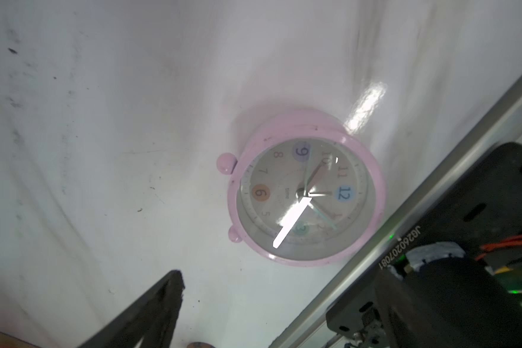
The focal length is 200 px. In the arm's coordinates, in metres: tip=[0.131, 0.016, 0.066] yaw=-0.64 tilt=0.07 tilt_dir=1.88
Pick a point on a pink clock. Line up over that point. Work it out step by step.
Pink clock: pixel (307, 189)
Spot straight below the gripper: (283, 226)
Gap right in the picture: about 0.014 m
Gap up in the picture: about 0.023 m
Picture right, in the arm's axes = (cos(yaw), sin(yaw)) = (cos(-0.64), sin(-0.64)) = (0.802, -0.597)
Picture up, in the arm's axes = (-sin(yaw), cos(yaw)) = (0.597, 0.802)
Move = gap right * picture right + gap up * picture up = 0.014 * (0.802, -0.597) + 0.023 * (0.597, 0.802) = (0.025, 0.010) m
Goal = tip + move = (0.131, 0.016) + (0.025, 0.010) = (0.156, 0.026) m
Length of the move = sqrt(0.025^2 + 0.010^2) = 0.027 m
Lined up before moving (within 0.02 m)? 0.027 >= 0.02, so no
